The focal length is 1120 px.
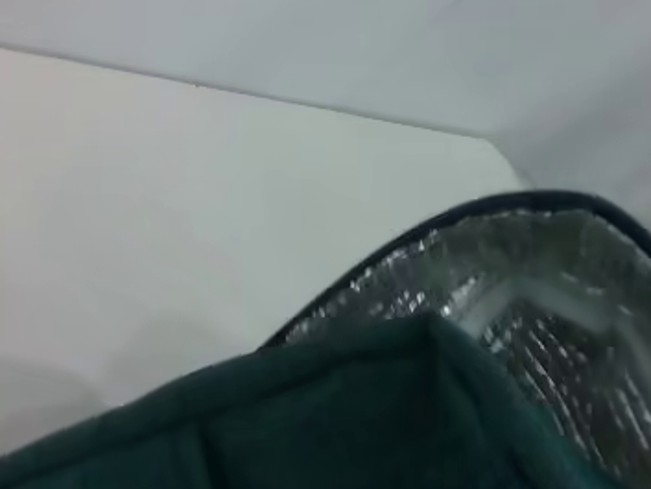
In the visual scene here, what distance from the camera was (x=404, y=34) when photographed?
0.622m

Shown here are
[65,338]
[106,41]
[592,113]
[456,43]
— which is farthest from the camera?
[592,113]

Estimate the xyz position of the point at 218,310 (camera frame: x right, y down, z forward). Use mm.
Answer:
(-45, 28, 473)

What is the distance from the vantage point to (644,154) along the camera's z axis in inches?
43.14

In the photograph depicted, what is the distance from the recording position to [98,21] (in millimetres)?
479

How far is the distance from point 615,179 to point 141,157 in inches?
28.89

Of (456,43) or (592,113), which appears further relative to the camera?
(592,113)

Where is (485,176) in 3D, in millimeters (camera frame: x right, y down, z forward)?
(115, -49, 811)

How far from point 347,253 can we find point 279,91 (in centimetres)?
9.8

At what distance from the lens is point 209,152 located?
543 millimetres

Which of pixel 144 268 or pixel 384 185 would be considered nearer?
pixel 144 268

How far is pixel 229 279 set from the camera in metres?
0.493

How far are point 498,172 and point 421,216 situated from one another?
0.542ft

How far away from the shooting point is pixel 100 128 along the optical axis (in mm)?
488

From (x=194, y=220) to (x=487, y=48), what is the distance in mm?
271

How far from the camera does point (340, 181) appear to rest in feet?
2.072

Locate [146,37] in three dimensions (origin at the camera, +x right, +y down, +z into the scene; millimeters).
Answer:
(-79, -91, 508)

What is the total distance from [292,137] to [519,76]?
0.211m

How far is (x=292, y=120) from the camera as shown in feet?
2.061

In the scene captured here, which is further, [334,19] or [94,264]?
[334,19]

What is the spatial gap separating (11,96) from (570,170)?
667mm

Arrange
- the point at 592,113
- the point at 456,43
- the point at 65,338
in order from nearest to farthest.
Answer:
the point at 65,338 < the point at 456,43 < the point at 592,113

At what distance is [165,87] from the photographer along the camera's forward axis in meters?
0.547
